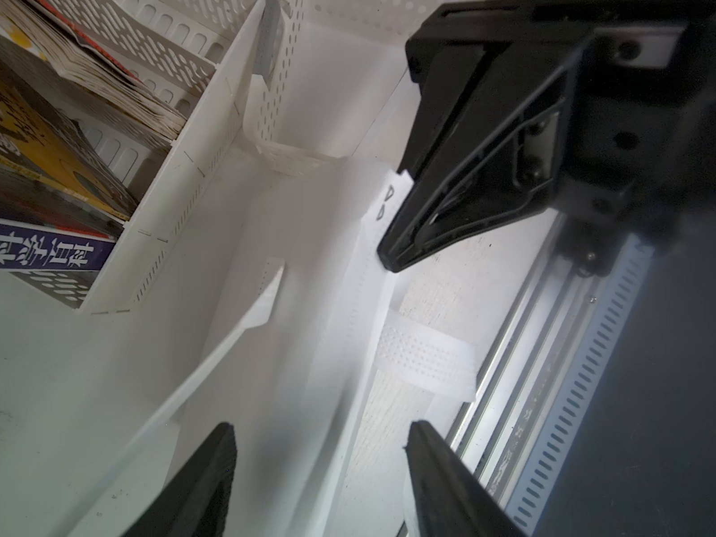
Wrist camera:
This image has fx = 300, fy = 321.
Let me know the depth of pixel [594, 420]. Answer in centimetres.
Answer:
40.4 centimetres
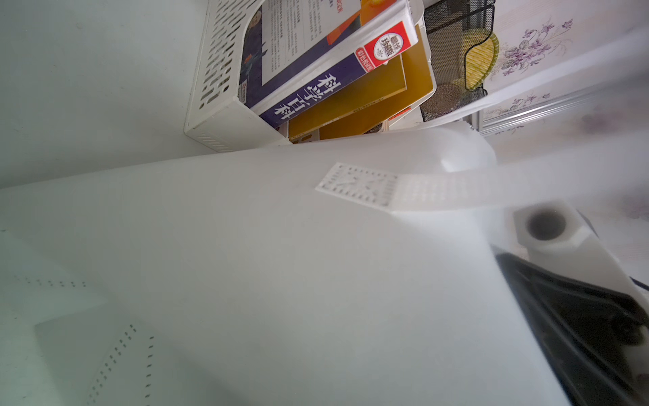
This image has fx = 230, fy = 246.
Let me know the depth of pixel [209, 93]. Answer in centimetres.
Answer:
26.3 centimetres
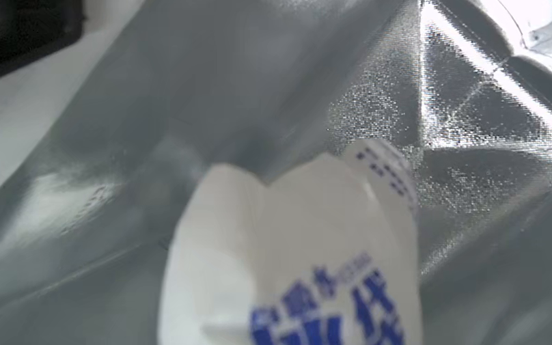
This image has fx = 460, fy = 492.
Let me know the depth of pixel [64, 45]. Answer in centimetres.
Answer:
8.1 centimetres
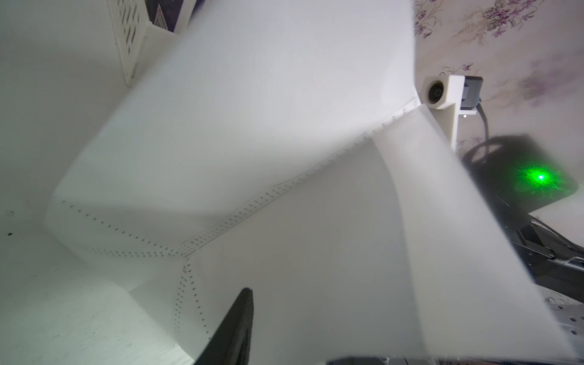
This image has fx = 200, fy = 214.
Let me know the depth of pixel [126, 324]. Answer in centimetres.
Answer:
18.2 centimetres
